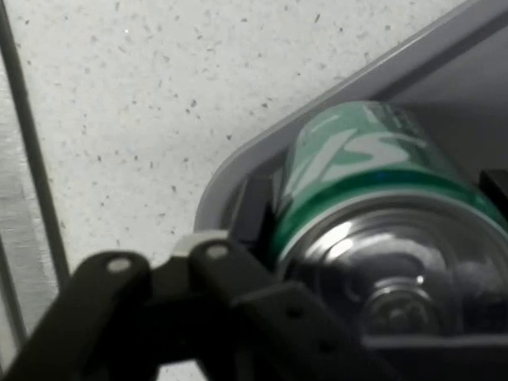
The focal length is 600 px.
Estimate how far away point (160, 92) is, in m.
0.263
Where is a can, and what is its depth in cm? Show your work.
Pixel: (392, 237)
Edge pixels: (277, 217), (504, 220)
Span in pixels = √((504 - 277)² + (220 - 217)²) = 227 px
Actual span ≈ 5.0 cm
Depth = focal length × actual span / span in pixels = 600 × 5.0 / 227 = 13.2 cm
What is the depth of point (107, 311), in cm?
10.4
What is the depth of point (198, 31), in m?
0.254
